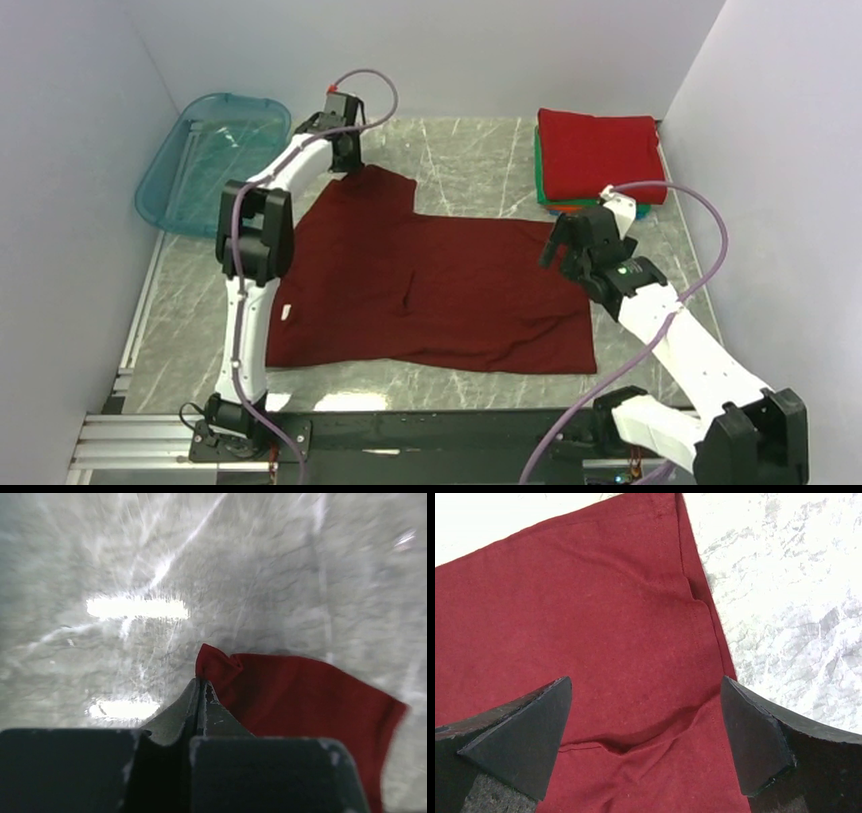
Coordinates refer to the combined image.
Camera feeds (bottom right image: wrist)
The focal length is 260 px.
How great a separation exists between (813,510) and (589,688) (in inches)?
10.47

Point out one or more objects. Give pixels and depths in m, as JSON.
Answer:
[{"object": "shirt", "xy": [636, 626], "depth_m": 0.257}]

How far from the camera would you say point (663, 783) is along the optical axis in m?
0.27

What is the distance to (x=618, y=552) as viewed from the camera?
25.4 centimetres

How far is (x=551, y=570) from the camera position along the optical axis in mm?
265

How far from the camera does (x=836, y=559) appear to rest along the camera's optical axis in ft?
0.75

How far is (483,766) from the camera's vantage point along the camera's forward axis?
0.07 meters

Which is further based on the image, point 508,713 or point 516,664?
point 516,664

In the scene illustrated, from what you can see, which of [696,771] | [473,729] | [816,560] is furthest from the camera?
[696,771]

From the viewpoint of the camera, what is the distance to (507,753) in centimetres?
8.6

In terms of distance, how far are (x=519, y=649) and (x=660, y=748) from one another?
0.18 m

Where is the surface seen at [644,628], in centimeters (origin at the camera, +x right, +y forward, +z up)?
(-1.0, 25.6, 2.2)

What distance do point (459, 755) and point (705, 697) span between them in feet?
0.70

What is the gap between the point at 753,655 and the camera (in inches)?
9.62

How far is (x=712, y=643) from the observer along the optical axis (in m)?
0.25

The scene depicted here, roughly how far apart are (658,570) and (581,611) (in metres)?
0.09

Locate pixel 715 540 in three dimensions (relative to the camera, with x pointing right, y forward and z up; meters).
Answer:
(0.057, 0.241, 0.103)

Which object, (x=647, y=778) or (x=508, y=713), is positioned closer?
(x=508, y=713)
